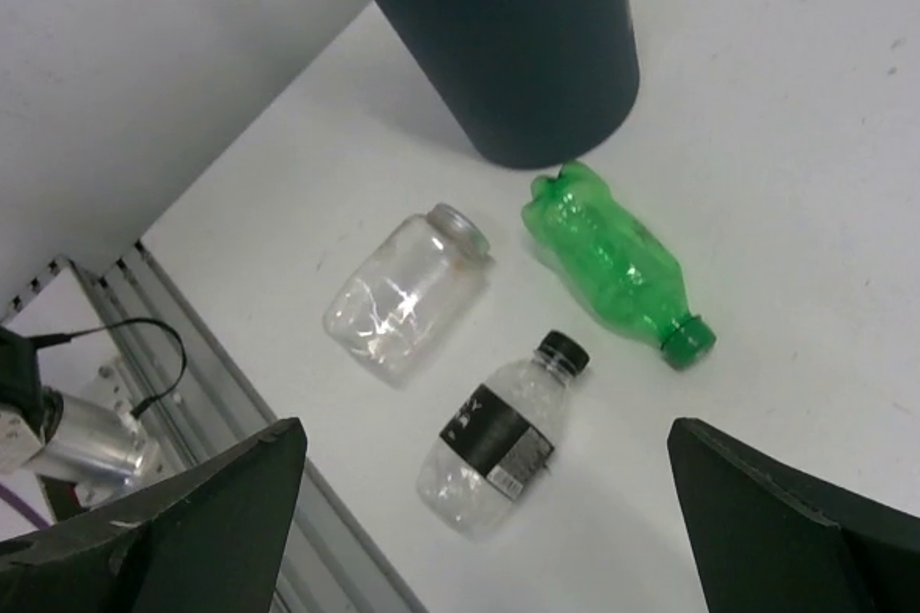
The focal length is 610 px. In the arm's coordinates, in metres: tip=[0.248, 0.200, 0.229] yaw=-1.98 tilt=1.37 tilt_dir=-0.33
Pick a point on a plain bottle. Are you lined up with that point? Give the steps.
Plain bottle: at (401, 294)
Going straight down, the gripper lands at: (648, 571)
Gap right in the picture: about -0.152 m
Gap up in the picture: about 0.203 m
Picture right, in the arm's axes = (cos(yaw), sin(yaw)) = (cos(-1.98), sin(-1.98)) = (-0.398, -0.917)
Picture up, in the arm's axes = (-sin(yaw), cos(yaw)) = (0.917, -0.398)
Move = gap right * picture right + gap up * picture up = -0.152 * (-0.398, -0.917) + 0.203 * (0.917, -0.398) = (0.247, 0.059) m
Goal = tip + move = (0.248, 0.200) + (0.247, 0.059) = (0.495, 0.259) m
Length of the move = sqrt(0.247^2 + 0.059^2) = 0.254 m
Lined up (within 0.02 m)? 0.254 >= 0.02, so no
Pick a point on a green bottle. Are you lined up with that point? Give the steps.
Green bottle: at (613, 263)
Going straight down, the gripper lands at: (648, 571)
Gap right in the picture: about 0.009 m, after correcting for the viewing angle (in raw pixels, the point is left of the landing spot)
Gap up in the picture: about 0.180 m
Picture right, in the arm's axes = (cos(yaw), sin(yaw)) = (cos(-1.98), sin(-1.98)) = (-0.398, -0.917)
Picture up, in the arm's axes = (-sin(yaw), cos(yaw)) = (0.917, -0.398)
Move = gap right * picture right + gap up * picture up = 0.009 * (-0.398, -0.917) + 0.180 * (0.917, -0.398) = (0.161, -0.080) m
Goal = tip + move = (0.248, 0.200) + (0.161, -0.080) = (0.409, 0.120) m
Length of the move = sqrt(0.161^2 + (-0.080)^2) = 0.180 m
Lined up (within 0.02 m)? 0.180 >= 0.02, so no
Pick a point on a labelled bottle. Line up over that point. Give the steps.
Labelled bottle: at (494, 435)
Going straight down, the gripper lands at: (648, 571)
Gap right in the picture: about -0.069 m
Gap up in the picture: about 0.070 m
Picture right, in the arm's axes = (cos(yaw), sin(yaw)) = (cos(-1.98), sin(-1.98)) = (-0.398, -0.917)
Picture up, in the arm's axes = (-sin(yaw), cos(yaw)) = (0.917, -0.398)
Move = gap right * picture right + gap up * picture up = -0.069 * (-0.398, -0.917) + 0.070 * (0.917, -0.398) = (0.092, 0.035) m
Goal = tip + move = (0.248, 0.200) + (0.092, 0.035) = (0.340, 0.235) m
Length of the move = sqrt(0.092^2 + 0.035^2) = 0.098 m
Lined up before the move (within 0.02 m)? 0.098 >= 0.02, so no
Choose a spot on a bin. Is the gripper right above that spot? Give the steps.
Bin: at (517, 53)
Going straight down, the gripper lands at: (648, 571)
Gap right in the picture: about -0.024 m
Gap up in the picture: about 0.306 m
Picture right, in the arm's axes = (cos(yaw), sin(yaw)) = (cos(-1.98), sin(-1.98)) = (-0.398, -0.917)
Picture up, in the arm's axes = (-sin(yaw), cos(yaw)) = (0.917, -0.398)
Move = gap right * picture right + gap up * picture up = -0.024 * (-0.398, -0.917) + 0.306 * (0.917, -0.398) = (0.290, -0.100) m
Goal = tip + move = (0.248, 0.200) + (0.290, -0.100) = (0.538, 0.100) m
Length of the move = sqrt(0.290^2 + (-0.100)^2) = 0.307 m
Lined up (within 0.02 m)? 0.307 >= 0.02, so no
